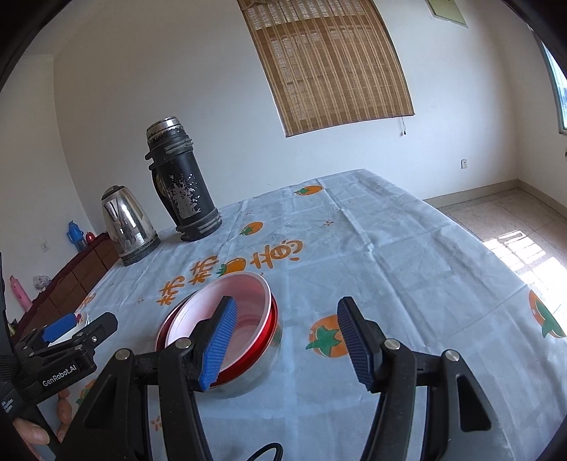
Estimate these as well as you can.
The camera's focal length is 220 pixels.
Is the spot at pixel 430,229 farther from the camera than the spot at pixel 375,105? True or false? False
The spot at pixel 375,105 and the spot at pixel 261,173: distance? Use a full sentence. From the spot at pixel 375,105 to the spot at pixel 261,173 it is 1.15 m.
Has the spot at pixel 357,246 got more than 0.2 m of space between it and the camera? True or false? True
Tell me how far into the scene the spot at pixel 261,173 sits, measured from the camera. Use a full sentence. The estimated depth of the spot at pixel 261,173 from the camera is 1.74 m.
For this image, determine the depth of the spot at pixel 314,220. Use a full sentence. Along the camera's viewing axis, the spot at pixel 314,220 is 0.44 m out.
The spot at pixel 373,88 is how far from the camera? Use a full sentence. Relative to the camera, the spot at pixel 373,88 sits at a depth of 1.37 m.
